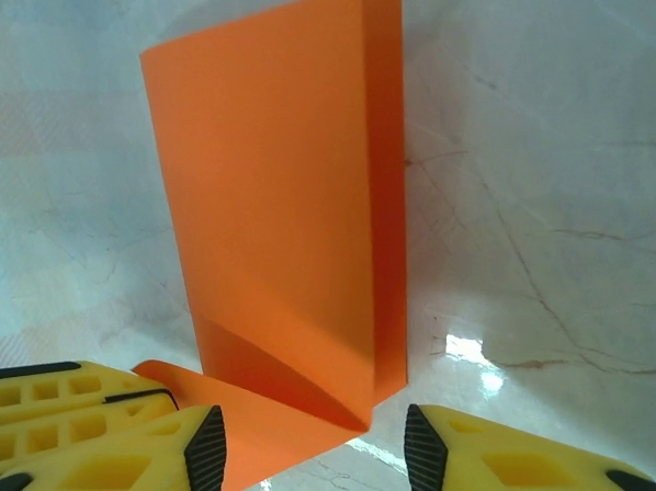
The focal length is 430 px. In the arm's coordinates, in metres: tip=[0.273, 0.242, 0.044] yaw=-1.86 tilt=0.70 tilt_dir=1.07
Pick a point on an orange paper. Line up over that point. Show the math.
Orange paper: at (276, 103)
Going straight down, the gripper lands at: (377, 374)
Offset right in the picture ≈ -0.029 m
Offset up in the picture ≈ 0.067 m
Picture right, in the arm's axes = (cos(yaw), sin(yaw)) = (cos(-1.86), sin(-1.86)) = (-0.285, -0.958)
Picture up, in the arm's axes = (-sin(yaw), cos(yaw)) = (0.958, -0.285)
Move = offset right · picture right + offset up · picture up = -0.029 · (-0.285, -0.958) + 0.067 · (0.958, -0.285) = (0.072, 0.009) m
New position = tip + move = (0.273, 0.242) + (0.072, 0.009) = (0.345, 0.251) m
Length of the move = √(0.072² + 0.009²) = 0.073 m
Lined up to begin with (within 0.02 m)? 0.073 ≥ 0.02, so no
